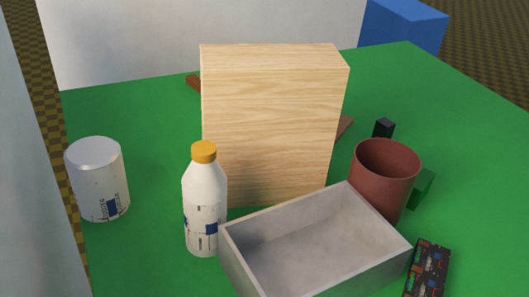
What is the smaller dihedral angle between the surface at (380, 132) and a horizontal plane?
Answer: 90 degrees
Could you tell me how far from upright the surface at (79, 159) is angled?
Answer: 90 degrees
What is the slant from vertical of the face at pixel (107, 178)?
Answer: 0 degrees
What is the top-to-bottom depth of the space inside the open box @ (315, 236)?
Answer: 2.5 inches
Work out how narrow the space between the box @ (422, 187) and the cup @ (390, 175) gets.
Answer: 0.3 inches
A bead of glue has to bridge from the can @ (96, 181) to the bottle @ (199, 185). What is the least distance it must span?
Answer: 4.1 inches
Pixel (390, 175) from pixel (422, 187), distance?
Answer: 2.0 inches
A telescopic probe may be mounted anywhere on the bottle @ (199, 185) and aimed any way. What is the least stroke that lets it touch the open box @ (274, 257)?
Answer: 0.3 inches
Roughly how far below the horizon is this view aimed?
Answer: 38 degrees
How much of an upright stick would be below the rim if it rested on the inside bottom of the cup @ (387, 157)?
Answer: 4.0 inches
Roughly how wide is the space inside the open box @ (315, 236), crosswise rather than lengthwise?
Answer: 5.0 inches
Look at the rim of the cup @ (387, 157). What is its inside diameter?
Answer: 3.7 inches
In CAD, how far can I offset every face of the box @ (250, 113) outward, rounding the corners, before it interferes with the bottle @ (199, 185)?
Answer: 1.3 inches
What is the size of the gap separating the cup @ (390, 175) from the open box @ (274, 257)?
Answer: 0.2 inches
